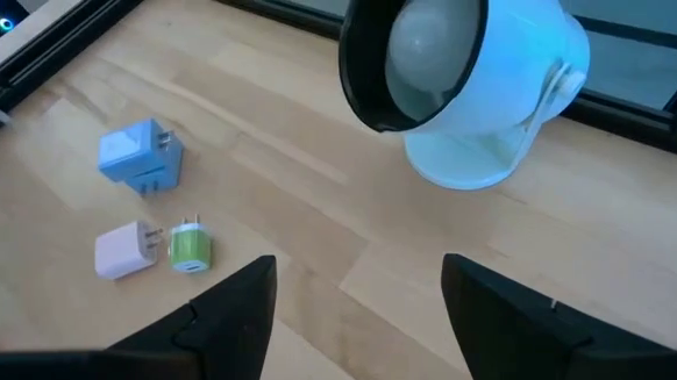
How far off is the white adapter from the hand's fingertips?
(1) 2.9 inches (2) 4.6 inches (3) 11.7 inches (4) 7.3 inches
3
